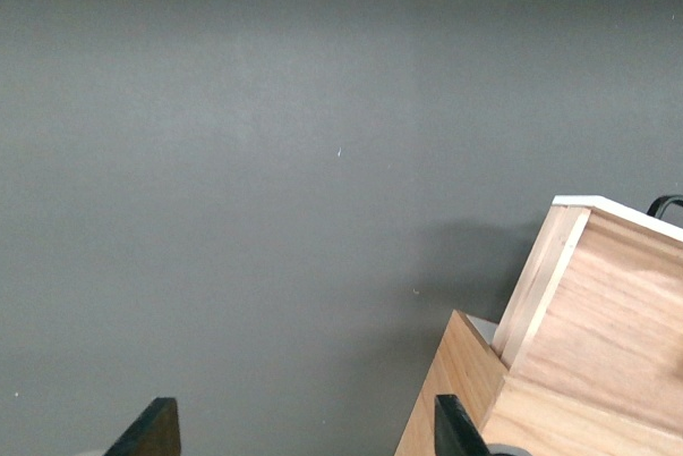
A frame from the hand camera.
the drawer at x=606, y=322 horizontal side vs hand:
right
fingertips to the drawer at x=606, y=322 along approach axis:
29.7 cm
